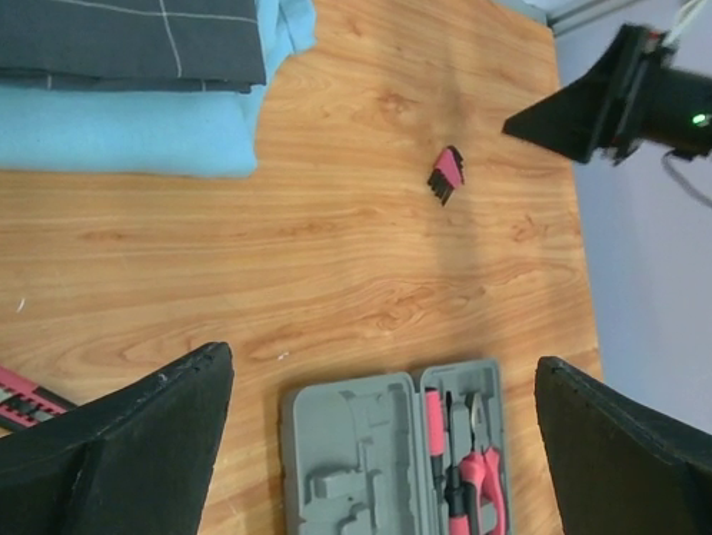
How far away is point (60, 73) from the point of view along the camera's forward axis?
28.0cm

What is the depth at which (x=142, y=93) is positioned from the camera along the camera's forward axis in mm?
319

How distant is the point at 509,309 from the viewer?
2.000 ft

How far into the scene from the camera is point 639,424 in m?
0.091

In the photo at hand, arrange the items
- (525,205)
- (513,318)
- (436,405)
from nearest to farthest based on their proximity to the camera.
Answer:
1. (436,405)
2. (513,318)
3. (525,205)

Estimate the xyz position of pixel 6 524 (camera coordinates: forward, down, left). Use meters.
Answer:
(0.064, 0.029, 0.040)

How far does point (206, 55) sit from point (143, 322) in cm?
16.0

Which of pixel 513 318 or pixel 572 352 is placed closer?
pixel 513 318

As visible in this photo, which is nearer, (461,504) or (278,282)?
(278,282)

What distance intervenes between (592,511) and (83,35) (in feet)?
0.993

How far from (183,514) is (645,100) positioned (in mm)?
403

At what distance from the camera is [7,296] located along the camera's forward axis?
288 millimetres

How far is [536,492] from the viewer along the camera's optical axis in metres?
0.603

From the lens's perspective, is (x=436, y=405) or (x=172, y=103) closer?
(x=172, y=103)

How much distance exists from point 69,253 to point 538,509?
540mm

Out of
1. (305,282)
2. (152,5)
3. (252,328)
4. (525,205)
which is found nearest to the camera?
(152,5)

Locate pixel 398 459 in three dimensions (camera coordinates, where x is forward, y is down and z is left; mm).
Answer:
(450, 158, -35)

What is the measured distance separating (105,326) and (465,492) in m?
0.335

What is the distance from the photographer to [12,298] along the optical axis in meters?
0.289

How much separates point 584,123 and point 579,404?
0.363 metres

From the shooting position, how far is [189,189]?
14.36 inches

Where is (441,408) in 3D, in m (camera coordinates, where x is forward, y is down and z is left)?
(0.480, 0.123, -0.074)

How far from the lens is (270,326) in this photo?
39.4 cm
